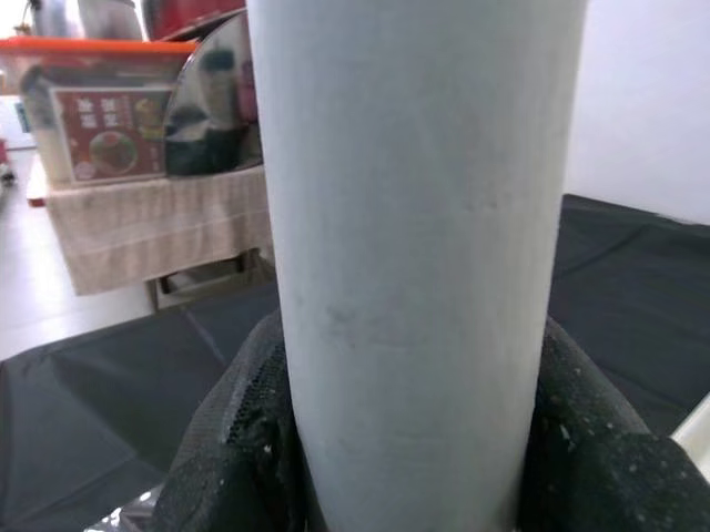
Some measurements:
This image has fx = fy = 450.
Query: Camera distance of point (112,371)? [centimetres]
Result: 38.0 cm
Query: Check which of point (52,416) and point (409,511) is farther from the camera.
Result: point (52,416)
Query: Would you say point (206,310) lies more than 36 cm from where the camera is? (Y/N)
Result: Y
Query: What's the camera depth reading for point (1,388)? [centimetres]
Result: 36.7 cm
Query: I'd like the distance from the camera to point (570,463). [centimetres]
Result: 5.7 cm
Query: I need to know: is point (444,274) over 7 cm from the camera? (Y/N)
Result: N
